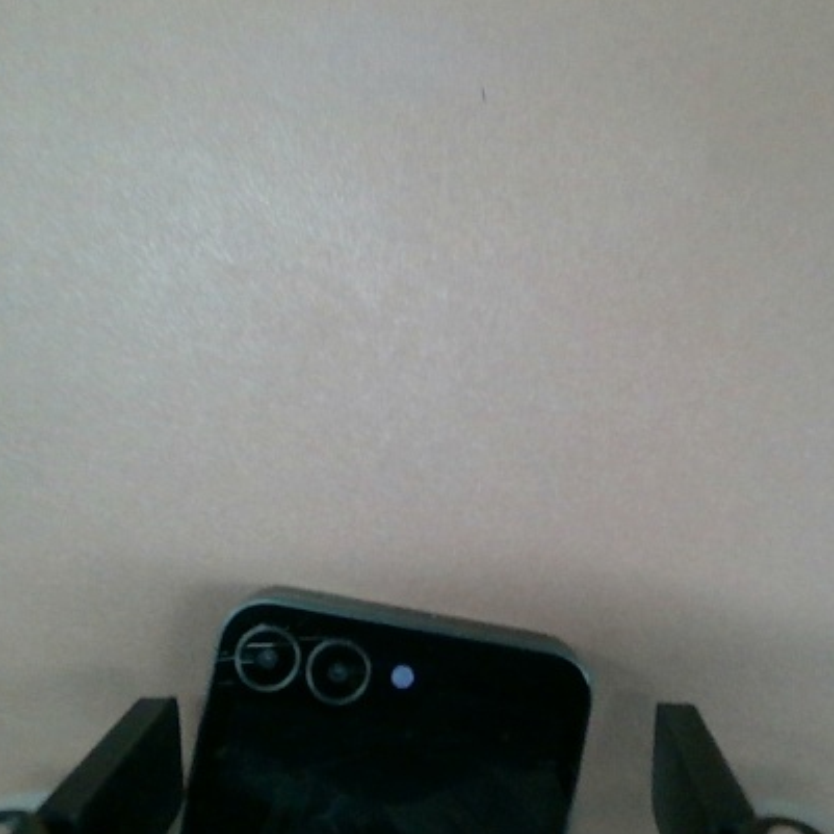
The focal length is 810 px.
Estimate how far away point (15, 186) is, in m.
0.167
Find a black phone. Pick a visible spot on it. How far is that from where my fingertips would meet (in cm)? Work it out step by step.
Where the fingertips would meet: at (424, 722), depth ≈ 16.4 cm
Black phone: at (392, 753), depth ≈ 15.0 cm
Ahead = object depth - fingertip depth = 15.0 - 16.4 = -1.4 cm
Right of the fingertips ≈ -0.5 cm
Down from the fingertips ≈ 0.1 cm
Total distance = √(ahead² + right² + down²) = √((-1.4)² + (-0.5)² + 0.1²) = 1.5 cm
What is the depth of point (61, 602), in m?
0.163
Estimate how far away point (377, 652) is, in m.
0.151
